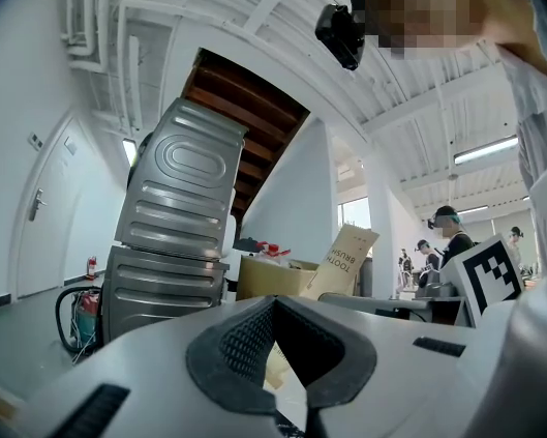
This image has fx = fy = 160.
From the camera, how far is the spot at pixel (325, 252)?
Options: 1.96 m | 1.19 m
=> 1.19 m
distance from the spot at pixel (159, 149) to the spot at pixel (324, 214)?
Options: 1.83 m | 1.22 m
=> 1.22 m
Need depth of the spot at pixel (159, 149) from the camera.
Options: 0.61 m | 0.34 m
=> 0.61 m
